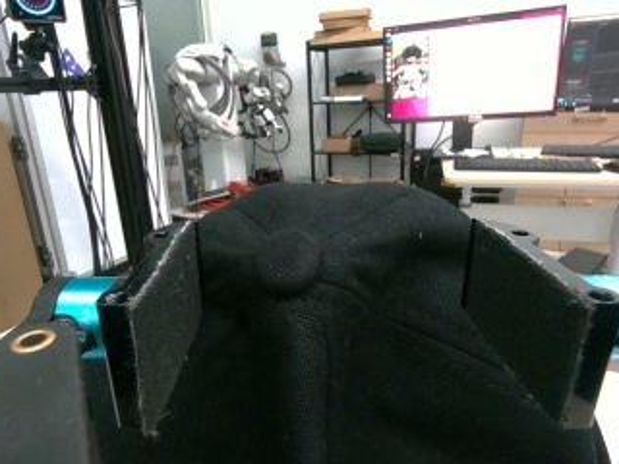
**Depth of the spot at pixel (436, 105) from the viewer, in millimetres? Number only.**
1663

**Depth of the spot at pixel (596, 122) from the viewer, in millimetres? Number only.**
2167

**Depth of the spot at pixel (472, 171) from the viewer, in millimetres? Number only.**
1469

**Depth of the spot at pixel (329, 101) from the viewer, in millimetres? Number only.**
3156

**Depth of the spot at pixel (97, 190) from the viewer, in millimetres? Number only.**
1464

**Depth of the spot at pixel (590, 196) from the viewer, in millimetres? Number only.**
2186

